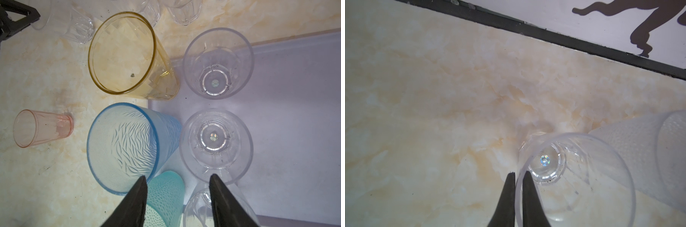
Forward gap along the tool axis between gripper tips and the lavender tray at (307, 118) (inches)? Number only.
4.2
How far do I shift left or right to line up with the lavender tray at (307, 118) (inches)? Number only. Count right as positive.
8.0
